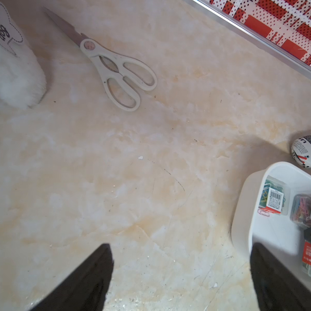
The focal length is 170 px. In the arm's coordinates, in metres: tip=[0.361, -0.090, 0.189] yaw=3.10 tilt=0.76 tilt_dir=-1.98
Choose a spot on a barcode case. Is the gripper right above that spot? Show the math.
Barcode case: pixel (273, 198)
Spot straight below the gripper: (141, 217)
Offset right in the picture ≈ 0.220 m
Offset up in the picture ≈ 0.025 m
Picture right, in the arm's axes = (cos(yaw), sin(yaw)) = (cos(3.10), sin(3.10)) = (-0.999, 0.042)
Picture up, in the arm's axes = (-sin(yaw), cos(yaw)) = (-0.042, -0.999)
Move = offset right × picture right + offset up × picture up = 0.220 × (-0.999, 0.042) + 0.025 × (-0.042, -0.999) = (-0.221, -0.016) m
Goal = tip + move = (0.361, -0.090) + (-0.221, -0.016) = (0.140, -0.106) m
Distance to move = √((-0.221)² + (-0.016)²) = 0.222 m
Lined up (within 0.02 m)? 0.222 ≥ 0.02, so no
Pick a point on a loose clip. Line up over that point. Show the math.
Loose clip: pixel (264, 214)
Spot straight below the gripper: (141, 217)
Offset right in the picture ≈ 0.221 m
Offset up in the picture ≈ -0.002 m
Picture right, in the arm's axes = (cos(yaw), sin(yaw)) = (cos(3.10), sin(3.10)) = (-0.999, 0.042)
Picture up, in the arm's axes = (-sin(yaw), cos(yaw)) = (-0.042, -0.999)
Move = offset right × picture right + offset up × picture up = 0.221 × (-0.999, 0.042) + (-0.002) × (-0.042, -0.999) = (-0.221, 0.011) m
Goal = tip + move = (0.361, -0.090) + (-0.221, 0.011) = (0.140, -0.079) m
Distance to move = √((-0.221)² + 0.011²) = 0.221 m
Lined up before moving (within 0.02 m)? 0.221 ≥ 0.02, so no
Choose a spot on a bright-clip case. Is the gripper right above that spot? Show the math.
Bright-clip case: pixel (305, 212)
Spot straight below the gripper: (141, 217)
Offset right in the picture ≈ 0.305 m
Offset up in the picture ≈ 0.001 m
Picture right, in the arm's axes = (cos(yaw), sin(yaw)) = (cos(3.10), sin(3.10)) = (-0.999, 0.042)
Picture up, in the arm's axes = (-sin(yaw), cos(yaw)) = (-0.042, -0.999)
Move = offset right × picture right + offset up × picture up = 0.305 × (-0.999, 0.042) + 0.001 × (-0.042, -0.999) = (-0.305, 0.012) m
Goal = tip + move = (0.361, -0.090) + (-0.305, 0.012) = (0.056, -0.078) m
Distance to move = √((-0.305)² + 0.012²) = 0.305 m
Lined up (within 0.02 m)? 0.305 ≥ 0.02, so no
